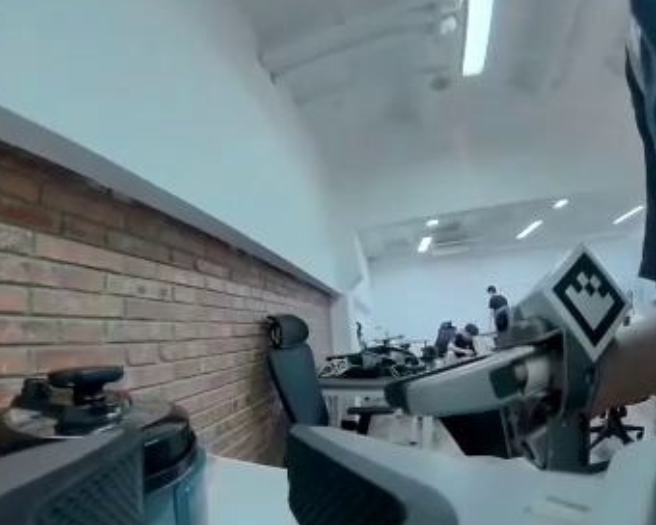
the rice cooker at [170, 524] observed depth (meters) = 0.18
the point at [8, 128] observed depth (meters) = 0.27
the point at [10, 186] observed depth (meters) = 0.32
